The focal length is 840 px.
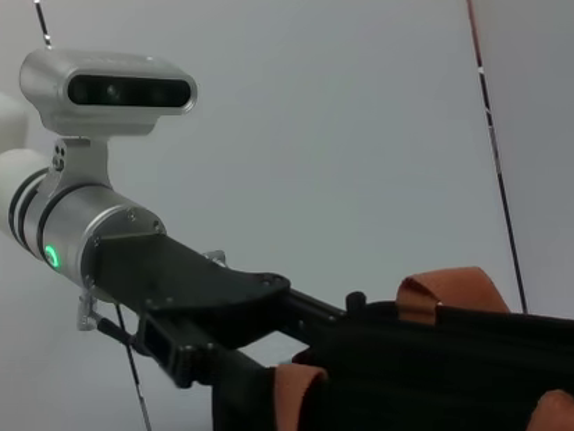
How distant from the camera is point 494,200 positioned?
0.853 meters

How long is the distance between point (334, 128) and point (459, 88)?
0.132m

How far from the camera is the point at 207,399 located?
80.7 centimetres

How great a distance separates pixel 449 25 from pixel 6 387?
0.536 metres

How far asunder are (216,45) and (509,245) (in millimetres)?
357

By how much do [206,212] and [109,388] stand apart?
0.619 ft

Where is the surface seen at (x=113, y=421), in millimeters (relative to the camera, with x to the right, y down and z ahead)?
(-163, 194, 788)

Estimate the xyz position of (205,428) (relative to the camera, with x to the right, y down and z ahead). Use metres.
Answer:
(-0.079, 0.206, 0.808)

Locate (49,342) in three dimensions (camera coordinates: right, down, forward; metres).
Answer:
(-0.217, 0.116, 0.768)

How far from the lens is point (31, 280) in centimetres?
75.8

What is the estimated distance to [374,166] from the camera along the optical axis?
820 millimetres

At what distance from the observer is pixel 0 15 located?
2.392ft

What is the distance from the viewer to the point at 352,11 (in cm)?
79.7

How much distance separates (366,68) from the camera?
80.7 cm

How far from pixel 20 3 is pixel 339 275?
0.383 meters

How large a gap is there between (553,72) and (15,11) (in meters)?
0.462

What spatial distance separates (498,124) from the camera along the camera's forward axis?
0.828 m

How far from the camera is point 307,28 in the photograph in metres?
0.789
